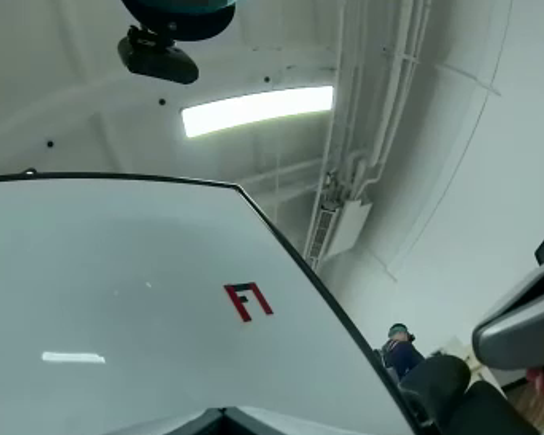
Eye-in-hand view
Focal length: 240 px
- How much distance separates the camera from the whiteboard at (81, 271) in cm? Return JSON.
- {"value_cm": 20.1}
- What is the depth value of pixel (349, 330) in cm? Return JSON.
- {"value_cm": 31.6}
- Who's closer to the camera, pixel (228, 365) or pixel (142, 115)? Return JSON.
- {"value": "pixel (228, 365)"}
